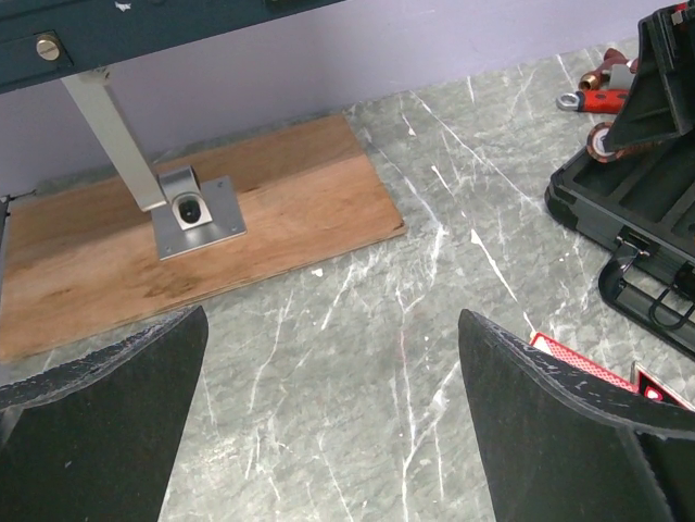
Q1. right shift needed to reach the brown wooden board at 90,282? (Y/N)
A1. N

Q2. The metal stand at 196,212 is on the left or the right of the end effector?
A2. I'm going with left.

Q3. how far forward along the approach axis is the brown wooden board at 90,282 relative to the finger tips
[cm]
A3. 22.1 centimetres more.

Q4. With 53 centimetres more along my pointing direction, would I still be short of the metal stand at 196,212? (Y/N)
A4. N

